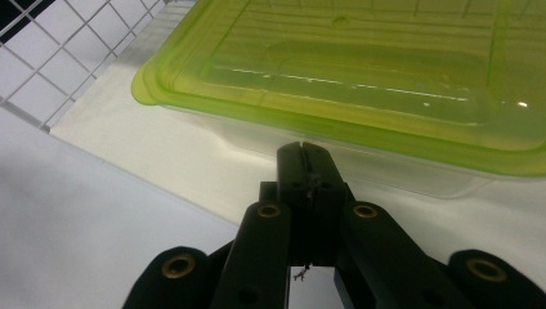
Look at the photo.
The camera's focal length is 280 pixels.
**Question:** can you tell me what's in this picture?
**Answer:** a black robot gripper is in front of a clear plastic container with a see-through green lid, on a pale surface with a white wire grid at the upper left.

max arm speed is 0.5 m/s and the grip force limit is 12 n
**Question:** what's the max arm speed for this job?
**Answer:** the max arm speed is 0.5 m/s.

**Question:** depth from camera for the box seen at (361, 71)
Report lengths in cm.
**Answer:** About 16.6 cm.

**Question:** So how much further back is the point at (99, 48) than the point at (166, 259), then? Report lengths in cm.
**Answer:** About 20.9 cm.

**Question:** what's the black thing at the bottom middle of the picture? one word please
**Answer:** gripper

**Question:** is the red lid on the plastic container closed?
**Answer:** the lid on the container is actually green, not red, and it looks closed.

